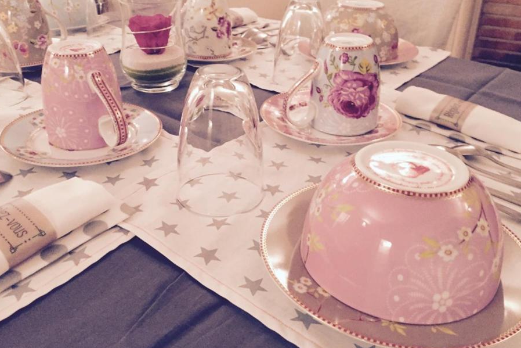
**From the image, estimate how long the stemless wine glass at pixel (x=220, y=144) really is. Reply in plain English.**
Roughly 12.2 centimetres at its longest.

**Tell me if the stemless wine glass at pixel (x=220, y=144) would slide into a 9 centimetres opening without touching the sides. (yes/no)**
yes

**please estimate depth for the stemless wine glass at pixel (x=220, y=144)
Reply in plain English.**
61.1 centimetres from the camera.

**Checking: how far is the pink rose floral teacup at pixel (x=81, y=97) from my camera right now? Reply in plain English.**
57.3 centimetres or so.

